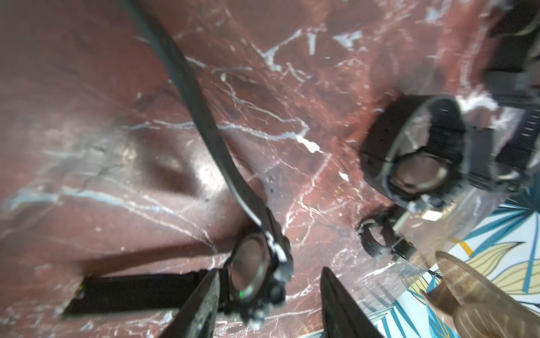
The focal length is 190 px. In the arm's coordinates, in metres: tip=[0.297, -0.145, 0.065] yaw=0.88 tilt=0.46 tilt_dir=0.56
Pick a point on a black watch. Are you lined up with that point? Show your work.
Black watch: pixel (251, 272)
Spot straight below the gripper: (240, 210)
Offset right in the picture ≈ -0.006 m (measured parallel to the ground, though from here the point appears right of the landing spot)
Offset up in the picture ≈ -0.014 m
Picture right, in the arm's axes = (cos(yaw), sin(yaw)) = (cos(0.88), sin(0.88)) = (0.637, 0.771)
Picture up, in the arm's axes = (-sin(yaw), cos(yaw)) = (-0.771, 0.637)
Move = offset right × picture right + offset up × picture up = -0.006 × (0.637, 0.771) + (-0.014) × (-0.771, 0.637) = (0.007, -0.014) m
Target = tip + move = (0.297, -0.145) + (0.007, -0.014) = (0.304, -0.159) m
Distance to move = √(0.007² + (-0.014)²) = 0.016 m
Lined up (within 0.02 m)? 0.016 < 0.02, so yes
